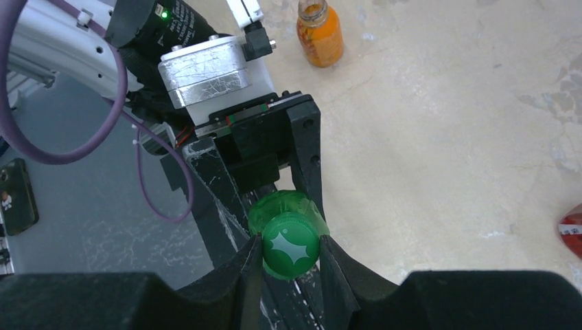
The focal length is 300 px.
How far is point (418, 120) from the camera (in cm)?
43.9
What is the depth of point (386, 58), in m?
0.466
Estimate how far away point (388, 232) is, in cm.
42.6
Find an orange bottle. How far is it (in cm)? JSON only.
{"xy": [318, 20], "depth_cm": 39.3}
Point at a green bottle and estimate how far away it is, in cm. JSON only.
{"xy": [285, 218], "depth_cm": 14.0}
